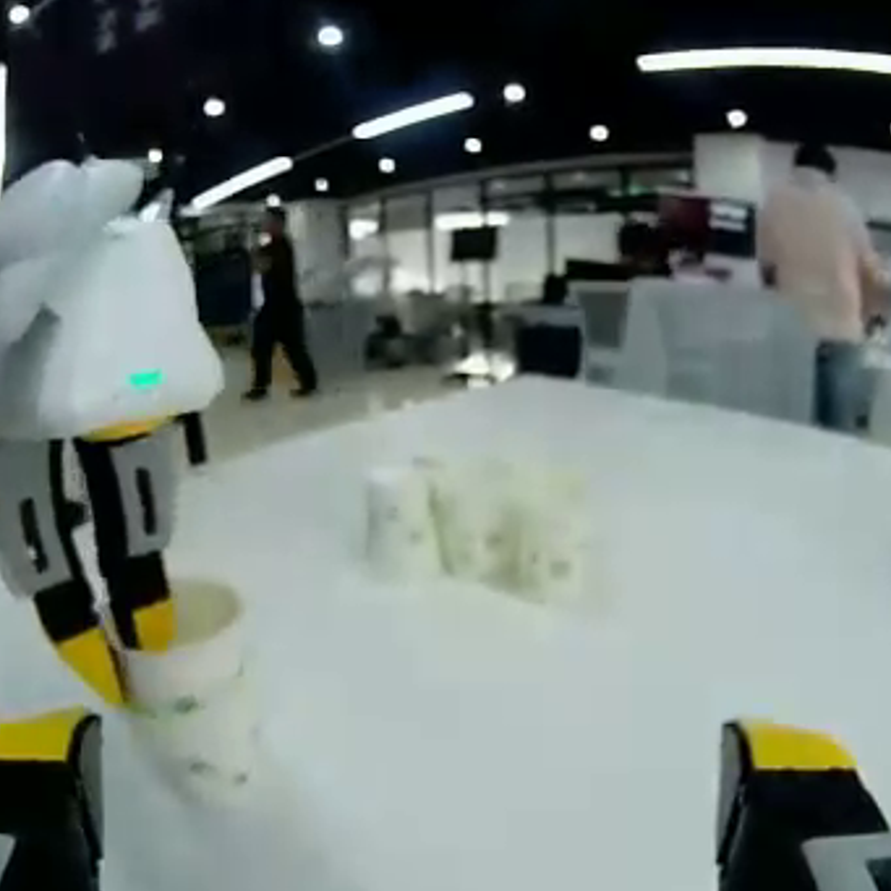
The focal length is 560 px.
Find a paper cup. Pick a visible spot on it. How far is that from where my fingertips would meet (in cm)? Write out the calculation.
Where the fingertips would meet: at (447, 707), depth ≈ 12.8 cm
Paper cup: at (403, 544), depth ≈ 44.7 cm
Ahead = object depth - fingertip depth = 44.7 - 12.8 = 31.9 cm
Right of the fingertips ≈ -0.9 cm
Down from the fingertips ≈ -0.4 cm
Distance = sqrt(ahead^2 + right^2 + down^2) = sqrt(31.9^2 + (-0.9)^2 + (-0.4)^2) = 31.9 cm
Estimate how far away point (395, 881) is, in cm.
20.1
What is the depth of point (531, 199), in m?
5.18
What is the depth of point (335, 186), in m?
5.26
